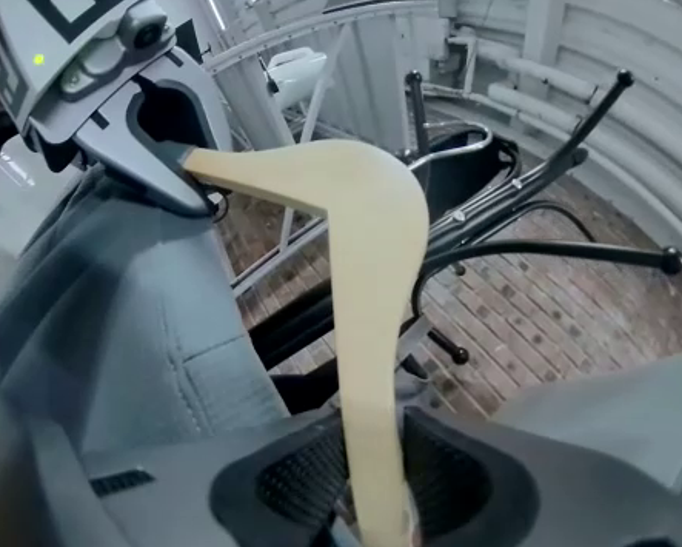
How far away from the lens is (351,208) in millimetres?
108

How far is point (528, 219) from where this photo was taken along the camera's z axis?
72.7cm

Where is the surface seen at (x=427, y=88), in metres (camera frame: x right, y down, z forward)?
(0.485, -1.148, 1.161)

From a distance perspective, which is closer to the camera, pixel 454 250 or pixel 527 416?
pixel 454 250

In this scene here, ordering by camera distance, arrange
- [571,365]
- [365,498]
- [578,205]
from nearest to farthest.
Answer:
[365,498]
[571,365]
[578,205]

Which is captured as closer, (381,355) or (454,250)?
(381,355)

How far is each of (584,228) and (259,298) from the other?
941 mm

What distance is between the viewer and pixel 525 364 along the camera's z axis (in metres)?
0.508

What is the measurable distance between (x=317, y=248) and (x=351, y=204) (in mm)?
805

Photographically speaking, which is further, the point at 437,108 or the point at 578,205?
the point at 437,108

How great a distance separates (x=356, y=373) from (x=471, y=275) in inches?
28.87

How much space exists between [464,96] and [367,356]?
1.503 meters

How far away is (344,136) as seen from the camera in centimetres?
120.6

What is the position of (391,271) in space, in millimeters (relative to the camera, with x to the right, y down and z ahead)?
(22, -1, 101)

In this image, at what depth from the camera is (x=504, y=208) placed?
22.7 centimetres

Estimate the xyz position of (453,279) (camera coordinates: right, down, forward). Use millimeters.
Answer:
(367, 18, 704)

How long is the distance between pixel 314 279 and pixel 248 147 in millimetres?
1154

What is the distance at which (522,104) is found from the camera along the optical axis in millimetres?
745

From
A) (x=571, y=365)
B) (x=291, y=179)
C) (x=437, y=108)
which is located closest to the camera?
(x=291, y=179)

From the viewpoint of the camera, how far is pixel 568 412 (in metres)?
0.186

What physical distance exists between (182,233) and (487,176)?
1.447 feet

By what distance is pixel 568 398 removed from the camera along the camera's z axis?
8.38 inches

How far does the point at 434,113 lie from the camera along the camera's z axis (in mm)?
1270
